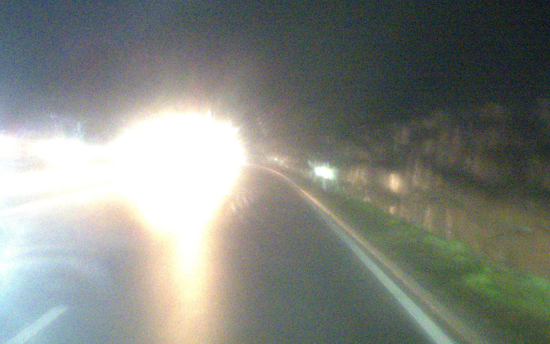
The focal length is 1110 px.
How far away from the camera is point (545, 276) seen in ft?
35.5

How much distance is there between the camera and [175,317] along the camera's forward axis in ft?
33.1

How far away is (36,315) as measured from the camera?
9971 mm

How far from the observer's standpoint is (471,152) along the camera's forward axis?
1537cm

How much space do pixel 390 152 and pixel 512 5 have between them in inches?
256

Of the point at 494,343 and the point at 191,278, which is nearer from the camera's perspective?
the point at 494,343

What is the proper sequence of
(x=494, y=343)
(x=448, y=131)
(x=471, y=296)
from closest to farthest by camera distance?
(x=494, y=343) → (x=471, y=296) → (x=448, y=131)

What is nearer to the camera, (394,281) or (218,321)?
(218,321)

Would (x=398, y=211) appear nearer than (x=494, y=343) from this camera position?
No

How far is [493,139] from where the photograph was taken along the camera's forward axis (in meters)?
14.2

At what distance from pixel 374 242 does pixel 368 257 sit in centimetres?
167

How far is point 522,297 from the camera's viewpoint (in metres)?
10.6

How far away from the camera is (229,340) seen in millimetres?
8977

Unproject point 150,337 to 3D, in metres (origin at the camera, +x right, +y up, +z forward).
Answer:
(-1.02, -1.34, 9.11)

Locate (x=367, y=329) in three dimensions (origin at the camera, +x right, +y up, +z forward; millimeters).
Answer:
(796, -1343, 9573)

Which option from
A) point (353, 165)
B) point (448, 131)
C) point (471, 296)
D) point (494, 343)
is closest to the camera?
point (494, 343)

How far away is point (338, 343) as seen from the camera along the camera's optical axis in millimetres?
8839

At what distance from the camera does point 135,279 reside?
12.9 m

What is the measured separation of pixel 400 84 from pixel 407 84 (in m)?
0.37

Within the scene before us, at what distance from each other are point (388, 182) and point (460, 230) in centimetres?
1028

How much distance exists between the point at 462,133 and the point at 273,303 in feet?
21.8

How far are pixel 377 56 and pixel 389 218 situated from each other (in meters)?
38.8

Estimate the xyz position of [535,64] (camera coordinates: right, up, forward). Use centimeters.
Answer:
(695, 285, 2957)
